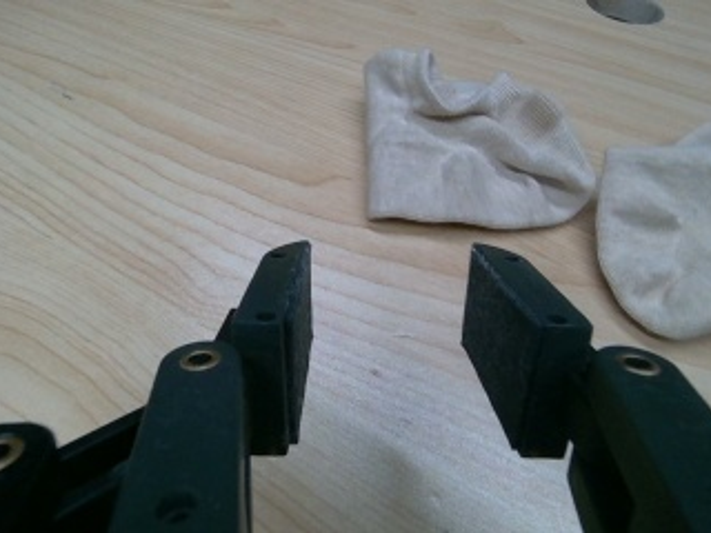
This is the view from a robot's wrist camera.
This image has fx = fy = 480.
(1) Given the spot at pixel <278, 374> and the spot at pixel <214, 292>, return the one farther from the camera.
Solution: the spot at pixel <214, 292>
(2) How much distance separates the camera from the spot at pixel <483, 471>?
Solution: approx. 0.130 m
(3) am i right that the spot at pixel <49, 127> is further from camera than the spot at pixel <121, 443>
Write 1 for yes and 0 for no.
Solution: 1
